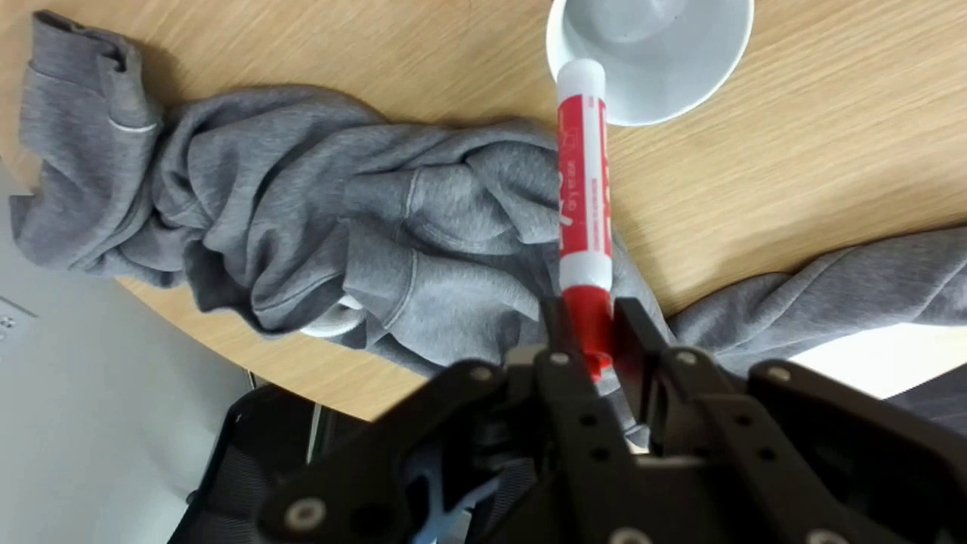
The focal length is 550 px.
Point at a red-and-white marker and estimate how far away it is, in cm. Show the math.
Location: (584, 180)
Endpoints: (560, 220), (610, 219)
Apparent span = √((610 − 560)² + (220 − 219)²) = 50 px
Real span ≈ 1.6 cm
Distance from the camera = focal length × real span ÷ apparent span = 550 × 1.6 ÷ 50 = 17.6 cm
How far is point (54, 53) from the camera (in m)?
0.360
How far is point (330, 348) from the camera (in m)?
0.613
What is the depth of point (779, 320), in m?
0.478
